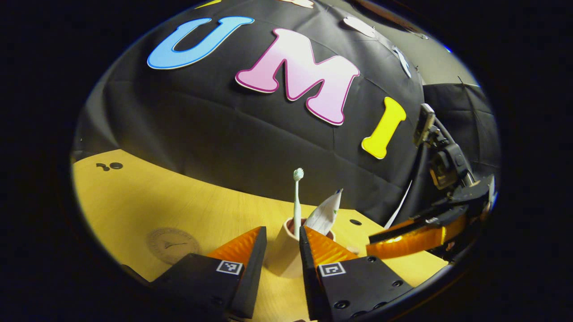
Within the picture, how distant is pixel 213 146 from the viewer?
340 mm

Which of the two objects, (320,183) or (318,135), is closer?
(318,135)

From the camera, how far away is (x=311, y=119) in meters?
0.374

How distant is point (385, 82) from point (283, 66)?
1.449 ft

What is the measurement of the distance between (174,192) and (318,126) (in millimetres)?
427

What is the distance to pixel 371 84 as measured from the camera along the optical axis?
0.396 m

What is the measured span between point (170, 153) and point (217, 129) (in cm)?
17.7

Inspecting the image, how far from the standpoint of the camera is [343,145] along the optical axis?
1.427ft

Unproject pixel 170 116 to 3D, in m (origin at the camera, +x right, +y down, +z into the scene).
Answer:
(-0.314, -0.144, 0.274)

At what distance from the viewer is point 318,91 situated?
352 millimetres

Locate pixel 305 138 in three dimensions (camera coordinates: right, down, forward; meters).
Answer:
(0.053, -0.080, 0.389)

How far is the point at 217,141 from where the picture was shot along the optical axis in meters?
0.337

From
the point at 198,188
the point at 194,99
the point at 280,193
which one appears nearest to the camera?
the point at 194,99

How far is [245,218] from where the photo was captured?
289 mm

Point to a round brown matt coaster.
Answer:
[173, 245]

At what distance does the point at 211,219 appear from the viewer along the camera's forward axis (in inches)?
9.19

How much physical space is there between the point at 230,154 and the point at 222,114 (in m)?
0.122
